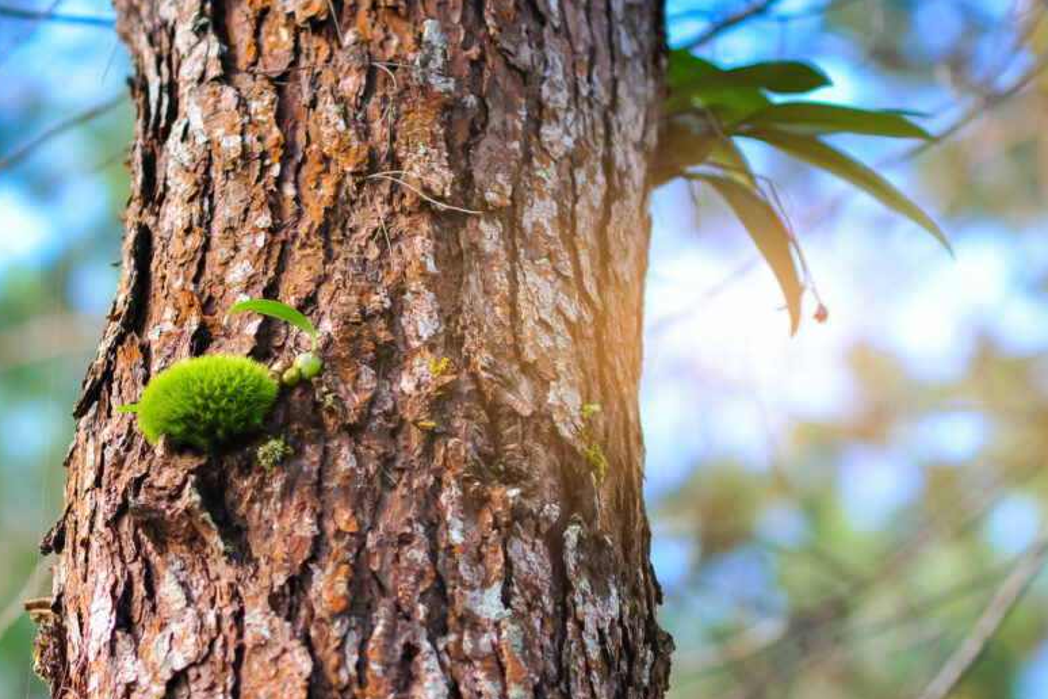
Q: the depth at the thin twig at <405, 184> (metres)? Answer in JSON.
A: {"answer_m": 0.537}
